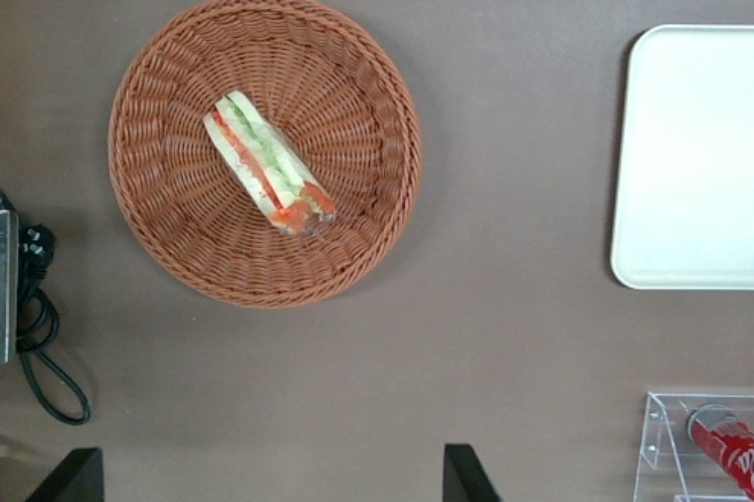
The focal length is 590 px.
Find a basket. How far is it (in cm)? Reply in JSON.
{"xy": [311, 69], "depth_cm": 57.1}
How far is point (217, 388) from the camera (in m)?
0.66
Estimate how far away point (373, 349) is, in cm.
64.2
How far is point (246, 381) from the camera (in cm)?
65.3
